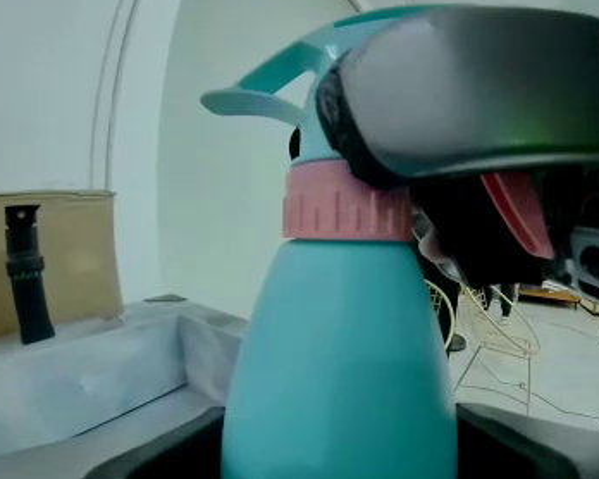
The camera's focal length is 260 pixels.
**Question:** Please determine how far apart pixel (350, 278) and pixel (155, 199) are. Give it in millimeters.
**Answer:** 544 millimeters

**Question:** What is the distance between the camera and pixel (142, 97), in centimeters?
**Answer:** 46.5 centimeters

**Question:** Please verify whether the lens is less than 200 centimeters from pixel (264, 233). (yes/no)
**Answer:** yes

